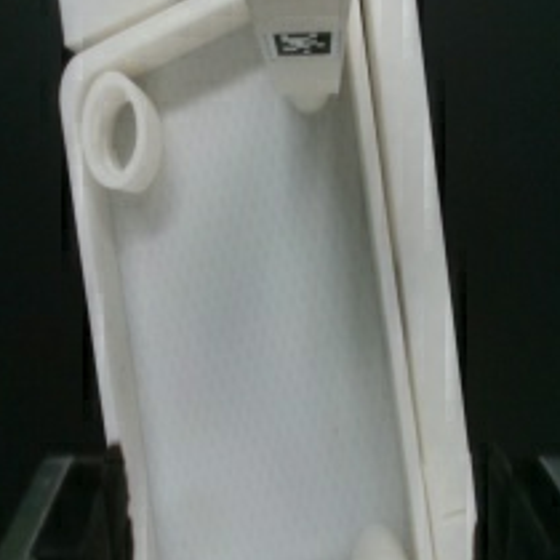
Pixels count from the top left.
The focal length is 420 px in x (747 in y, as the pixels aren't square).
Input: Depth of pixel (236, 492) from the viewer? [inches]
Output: Pixel (236, 492) sits about 9.4 in away.
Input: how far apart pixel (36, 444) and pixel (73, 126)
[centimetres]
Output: Looks like 11.4 cm.
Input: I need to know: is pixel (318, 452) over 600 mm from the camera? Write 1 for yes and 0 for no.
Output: 0
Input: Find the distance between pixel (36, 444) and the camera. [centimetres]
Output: Its depth is about 25.2 cm.
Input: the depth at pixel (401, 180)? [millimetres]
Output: Around 199 mm.
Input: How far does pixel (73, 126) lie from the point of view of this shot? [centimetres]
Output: I'd estimate 21.3 cm.
